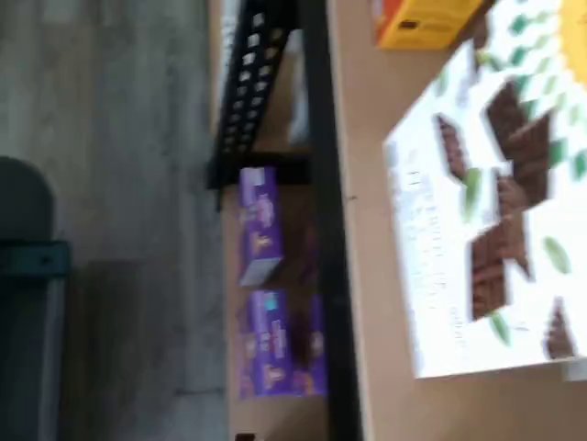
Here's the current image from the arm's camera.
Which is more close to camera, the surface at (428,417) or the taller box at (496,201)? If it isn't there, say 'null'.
the taller box at (496,201)
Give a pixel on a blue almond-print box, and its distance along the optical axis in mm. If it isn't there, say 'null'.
null
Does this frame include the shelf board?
yep
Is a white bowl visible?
nope
